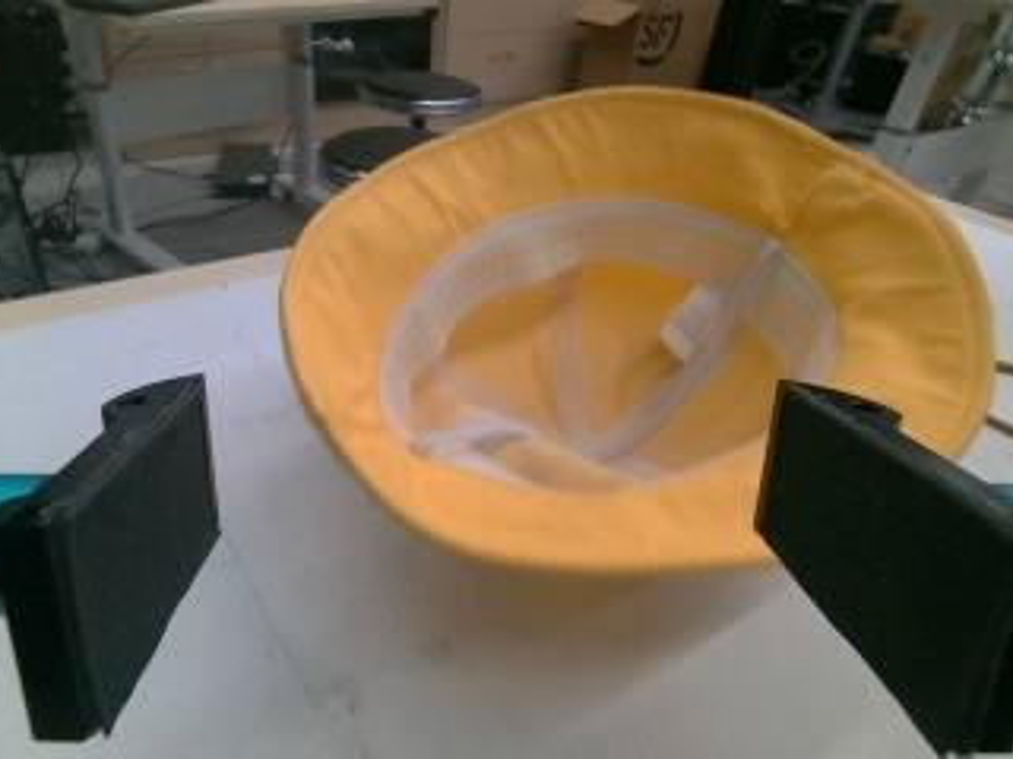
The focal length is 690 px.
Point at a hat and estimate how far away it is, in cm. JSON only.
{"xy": [628, 254], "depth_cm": 30.0}
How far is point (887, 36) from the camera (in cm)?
319.2
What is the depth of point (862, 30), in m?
3.176
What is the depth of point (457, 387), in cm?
29.8
